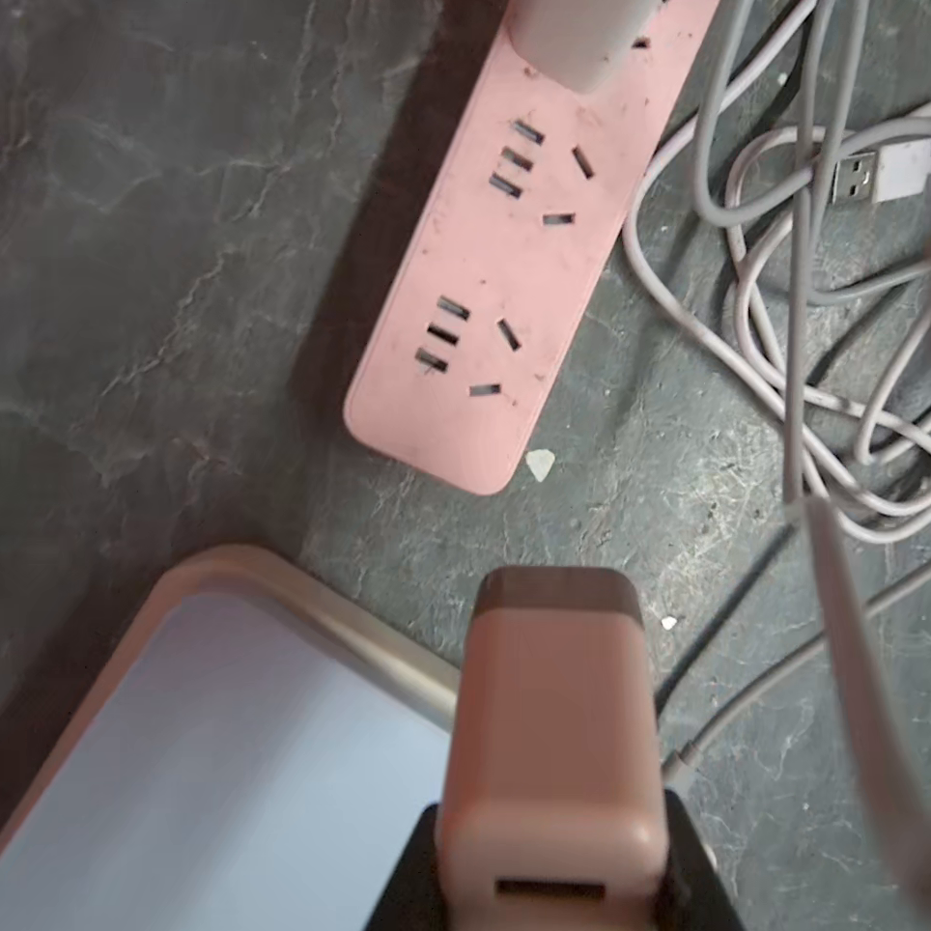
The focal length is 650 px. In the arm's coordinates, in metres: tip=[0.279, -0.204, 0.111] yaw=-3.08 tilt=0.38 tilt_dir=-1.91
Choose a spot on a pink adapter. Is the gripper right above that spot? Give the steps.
Pink adapter: pixel (553, 768)
Going straight down, the gripper lands at: (546, 829)
Gap right in the image ≈ -0.002 m
Gap up in the image ≈ 0.020 m
Image right, in the arm's axes = (cos(yaw), sin(yaw)) = (cos(-3.08), sin(-3.08)) = (-0.998, -0.062)
Image up, in the arm's axes = (-sin(yaw), cos(yaw)) = (0.062, -0.998)
Move = gap right × image right + gap up × image up = -0.002 × (-0.998, -0.062) + 0.020 × (0.062, -0.998) = (0.003, -0.020) m
New position = tip + move = (0.279, -0.204) + (0.003, -0.020) = (0.282, -0.224) m
Distance to move = √(0.003² + (-0.020)²) = 0.02022 m
Lined up (within 0.02 m)? 0.02022 ≥ 0.02, so no
